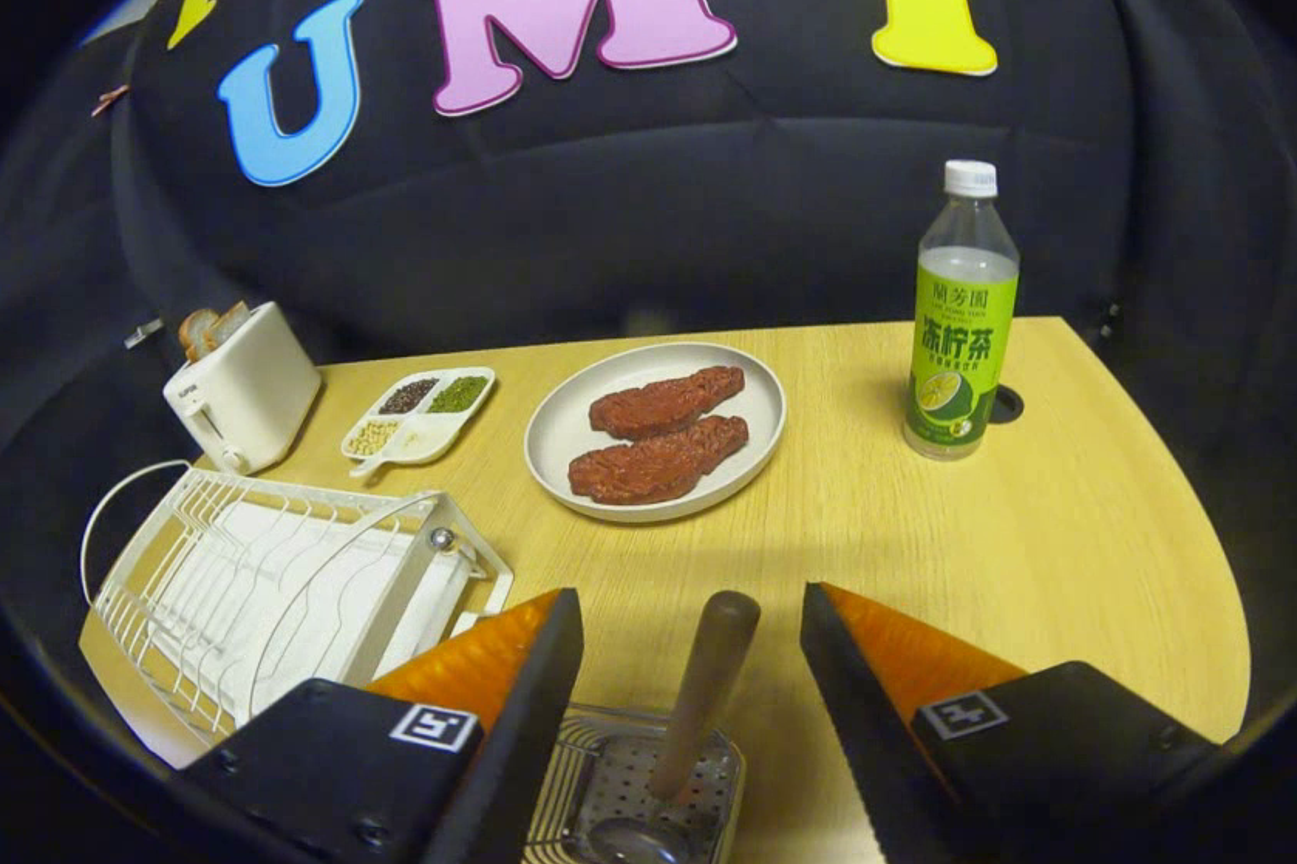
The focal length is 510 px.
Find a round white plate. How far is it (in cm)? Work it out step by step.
Pixel: (566, 430)
Endpoints: (530, 469), (784, 396)
Apparent size = sqrt((784 - 530)^2 + (469 - 396)^2) = 264 px
Real size: about 19.2 cm
Distance from the camera = focal length * real size / apparent size = 510 * 19.2 / 264 = 37.1 cm
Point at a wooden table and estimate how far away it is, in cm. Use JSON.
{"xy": [1050, 541], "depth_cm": 21.9}
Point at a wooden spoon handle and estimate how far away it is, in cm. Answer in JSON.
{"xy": [702, 688], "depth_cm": 10.4}
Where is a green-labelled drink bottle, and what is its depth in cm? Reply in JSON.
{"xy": [963, 317], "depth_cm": 24.1}
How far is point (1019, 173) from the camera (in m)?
0.45
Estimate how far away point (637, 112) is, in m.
0.45
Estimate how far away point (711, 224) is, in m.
0.52
